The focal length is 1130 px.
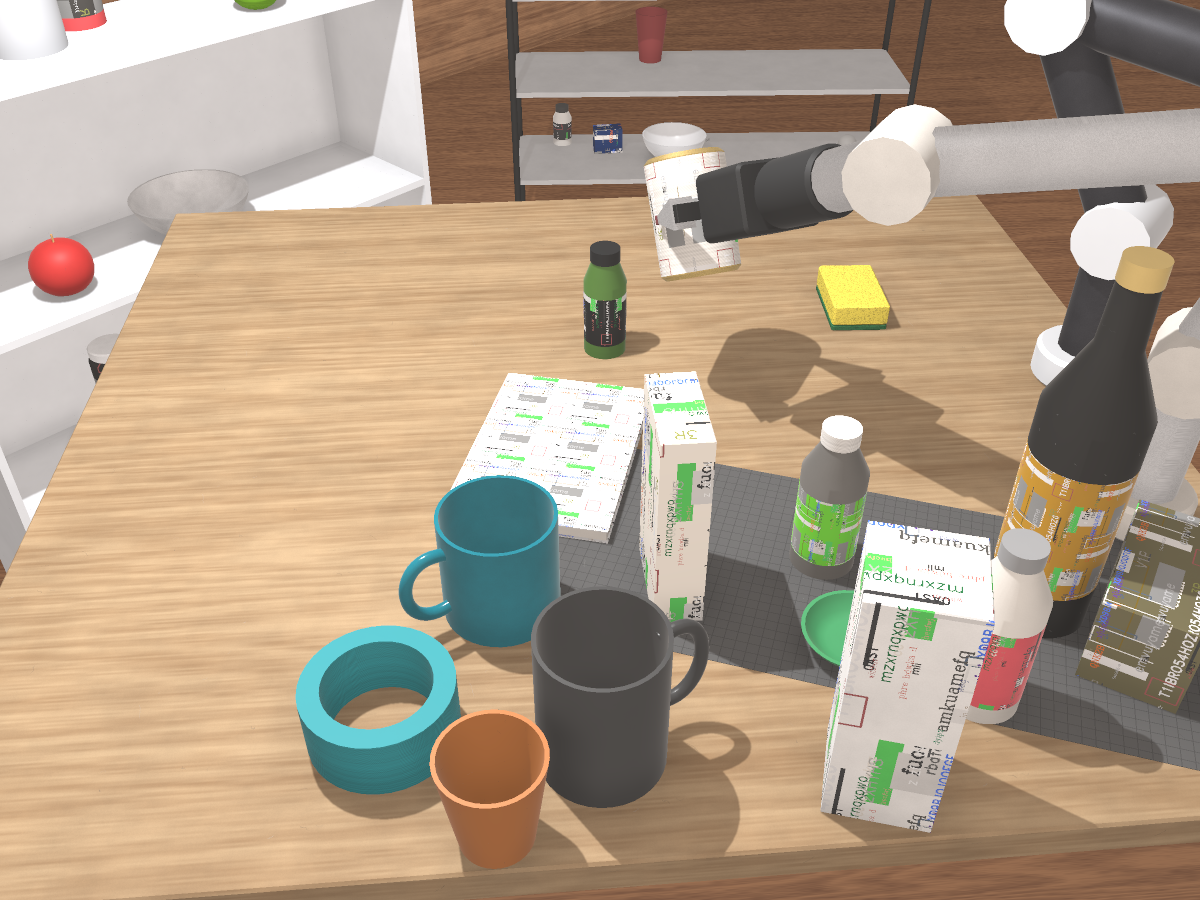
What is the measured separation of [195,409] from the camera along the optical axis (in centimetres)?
108.7

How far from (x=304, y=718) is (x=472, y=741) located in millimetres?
116

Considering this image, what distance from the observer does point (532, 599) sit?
2.713 feet

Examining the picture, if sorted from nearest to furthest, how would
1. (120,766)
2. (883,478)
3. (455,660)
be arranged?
(120,766) → (455,660) → (883,478)

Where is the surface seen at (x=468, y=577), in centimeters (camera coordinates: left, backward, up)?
(9.4, -80.7, -9.1)

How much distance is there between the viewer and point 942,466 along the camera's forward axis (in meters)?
1.019

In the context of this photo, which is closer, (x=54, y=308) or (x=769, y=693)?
(x=769, y=693)

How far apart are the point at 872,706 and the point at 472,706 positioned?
0.288m

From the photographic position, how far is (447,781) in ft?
2.278

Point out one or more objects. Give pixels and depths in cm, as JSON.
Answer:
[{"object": "box", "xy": [676, 493], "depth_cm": 78.6}]

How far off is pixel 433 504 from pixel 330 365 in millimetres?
253

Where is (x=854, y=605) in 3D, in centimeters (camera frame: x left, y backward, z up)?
(-15.4, -68.3, -9.4)

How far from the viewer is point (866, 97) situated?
348.9 centimetres

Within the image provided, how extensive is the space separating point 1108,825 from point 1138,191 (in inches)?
22.31

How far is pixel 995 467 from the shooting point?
101.8cm

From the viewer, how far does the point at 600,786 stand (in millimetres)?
722

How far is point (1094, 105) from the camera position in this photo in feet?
3.204

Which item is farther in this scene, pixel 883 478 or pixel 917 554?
pixel 883 478
